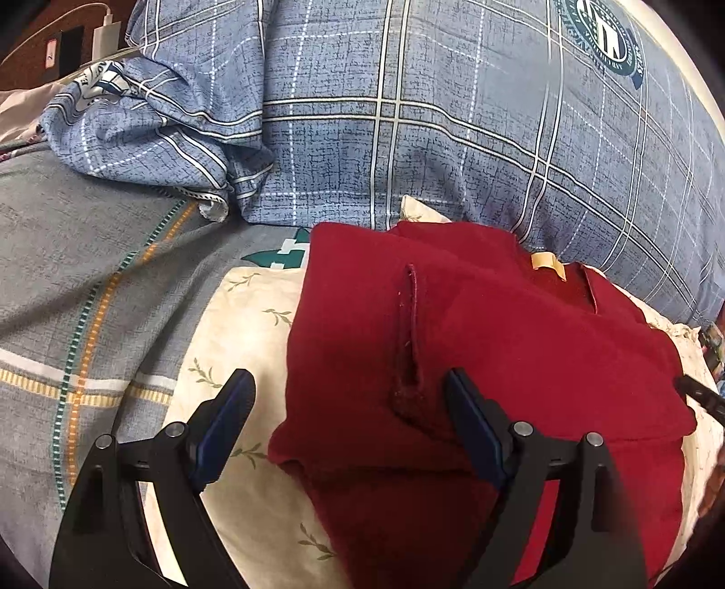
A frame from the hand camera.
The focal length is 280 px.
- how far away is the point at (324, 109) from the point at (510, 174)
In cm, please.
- 16.4 cm
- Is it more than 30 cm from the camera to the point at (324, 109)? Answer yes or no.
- No
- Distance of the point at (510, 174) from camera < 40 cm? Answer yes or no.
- Yes
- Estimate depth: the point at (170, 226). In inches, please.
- 6.3 in
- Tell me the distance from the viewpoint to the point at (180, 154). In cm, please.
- 15.6 cm
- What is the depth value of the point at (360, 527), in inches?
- 3.0 in
